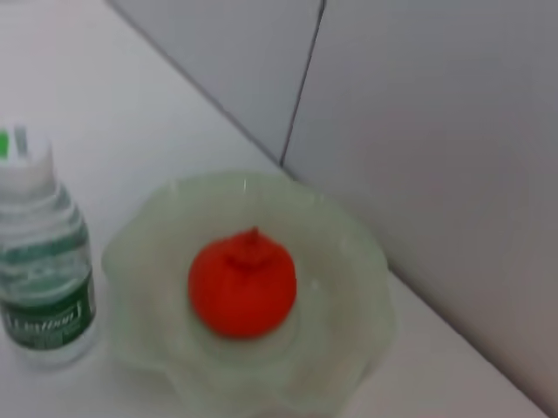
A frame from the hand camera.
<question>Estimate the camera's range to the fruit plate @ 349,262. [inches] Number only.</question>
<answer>17.7</answer>
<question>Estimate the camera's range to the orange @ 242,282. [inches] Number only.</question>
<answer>15.5</answer>
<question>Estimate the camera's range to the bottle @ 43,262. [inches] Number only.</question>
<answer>11.8</answer>
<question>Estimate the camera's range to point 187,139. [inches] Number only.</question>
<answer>22.5</answer>
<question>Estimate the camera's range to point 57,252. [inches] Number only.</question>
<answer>11.9</answer>
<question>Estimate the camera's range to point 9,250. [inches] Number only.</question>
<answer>11.5</answer>
